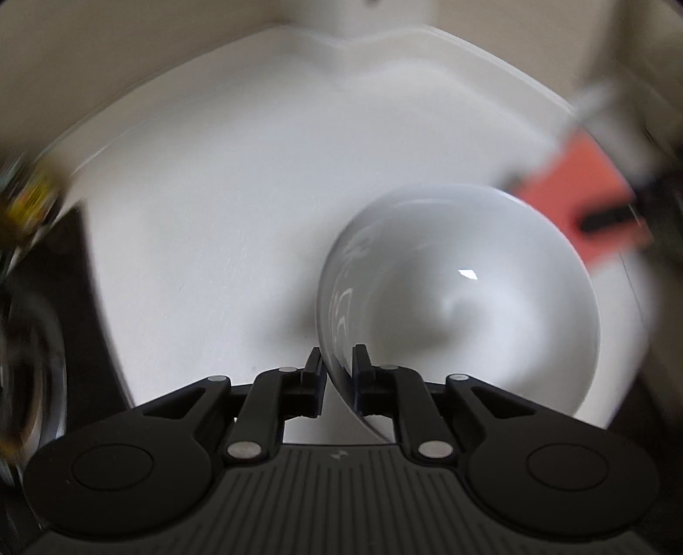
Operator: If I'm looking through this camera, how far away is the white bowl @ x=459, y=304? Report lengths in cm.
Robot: 19 cm.
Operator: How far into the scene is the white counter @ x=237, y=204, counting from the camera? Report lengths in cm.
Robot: 28 cm.
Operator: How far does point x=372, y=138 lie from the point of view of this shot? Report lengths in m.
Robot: 0.32 m.
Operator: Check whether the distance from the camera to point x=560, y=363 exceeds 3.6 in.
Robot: Yes.
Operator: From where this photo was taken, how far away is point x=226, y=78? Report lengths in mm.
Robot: 396 mm.
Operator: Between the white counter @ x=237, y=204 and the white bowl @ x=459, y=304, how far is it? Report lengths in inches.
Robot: 8 in.
